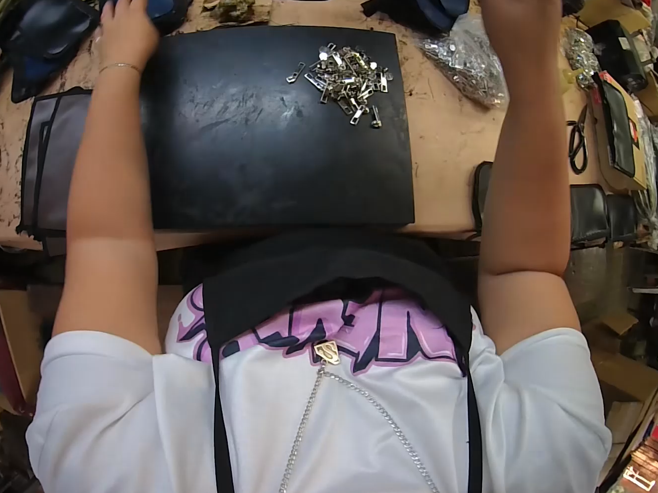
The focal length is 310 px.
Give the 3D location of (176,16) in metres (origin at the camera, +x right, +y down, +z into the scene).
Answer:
(-0.228, -0.356, 0.329)

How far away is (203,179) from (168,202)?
56mm

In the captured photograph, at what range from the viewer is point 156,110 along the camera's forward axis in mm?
342

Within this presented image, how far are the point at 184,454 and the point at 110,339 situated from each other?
0.097 meters

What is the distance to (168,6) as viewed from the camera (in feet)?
1.032

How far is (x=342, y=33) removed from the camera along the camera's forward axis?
385mm

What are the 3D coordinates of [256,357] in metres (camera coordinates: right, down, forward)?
(-0.048, 0.076, 0.194)

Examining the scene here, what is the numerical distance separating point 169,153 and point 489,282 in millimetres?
419

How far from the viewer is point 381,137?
0.389 meters

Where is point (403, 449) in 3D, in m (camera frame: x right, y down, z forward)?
(0.053, 0.137, 0.169)

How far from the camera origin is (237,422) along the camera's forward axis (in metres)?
0.161

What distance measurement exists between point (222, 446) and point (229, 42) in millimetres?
474

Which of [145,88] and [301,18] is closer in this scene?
[145,88]

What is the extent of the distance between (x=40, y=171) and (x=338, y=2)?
1.806ft

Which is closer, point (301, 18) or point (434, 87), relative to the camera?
point (301, 18)

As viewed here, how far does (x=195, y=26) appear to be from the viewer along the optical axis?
13.73 inches

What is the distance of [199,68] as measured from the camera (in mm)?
347

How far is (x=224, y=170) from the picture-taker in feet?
1.181

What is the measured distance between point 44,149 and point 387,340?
1.749 ft

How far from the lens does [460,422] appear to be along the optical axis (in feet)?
0.583
